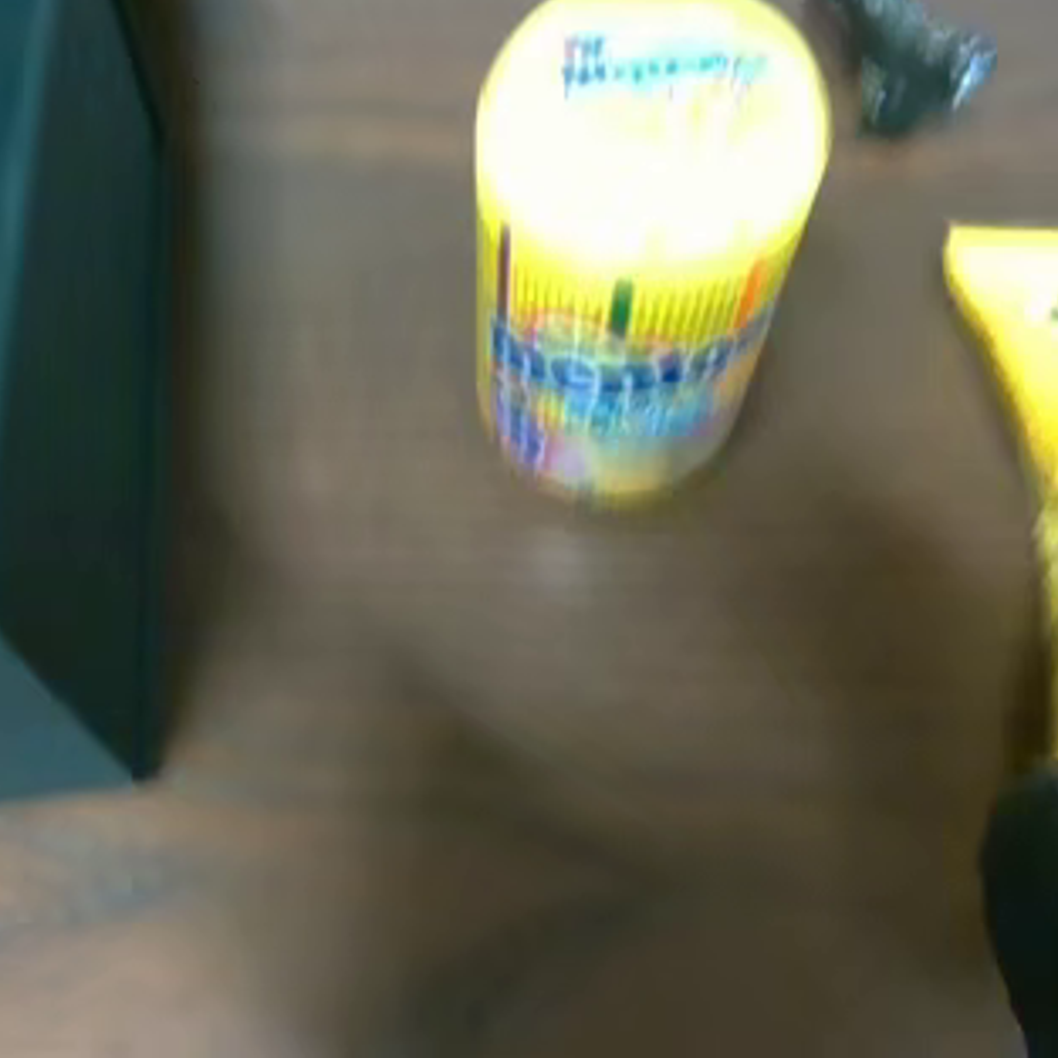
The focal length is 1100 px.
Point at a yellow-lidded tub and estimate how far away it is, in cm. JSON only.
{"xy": [654, 126], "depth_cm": 16.4}
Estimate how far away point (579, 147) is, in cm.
16.4
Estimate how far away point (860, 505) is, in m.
0.23
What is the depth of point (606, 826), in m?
0.20
